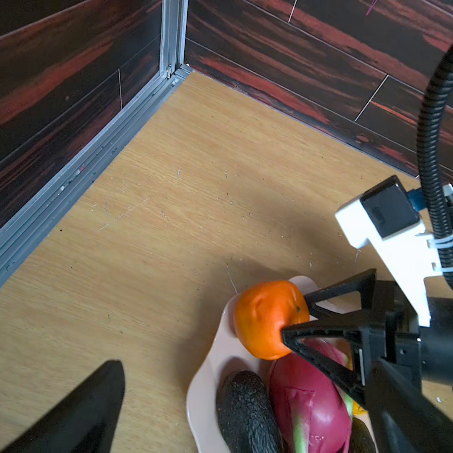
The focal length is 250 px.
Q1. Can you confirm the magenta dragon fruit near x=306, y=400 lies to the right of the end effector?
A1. Yes.

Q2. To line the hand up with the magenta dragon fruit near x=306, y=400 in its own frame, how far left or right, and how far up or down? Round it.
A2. You'd move 7 centimetres right and 15 centimetres down.

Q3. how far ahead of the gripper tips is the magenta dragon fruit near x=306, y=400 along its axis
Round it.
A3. 7 centimetres in the pointing direction.

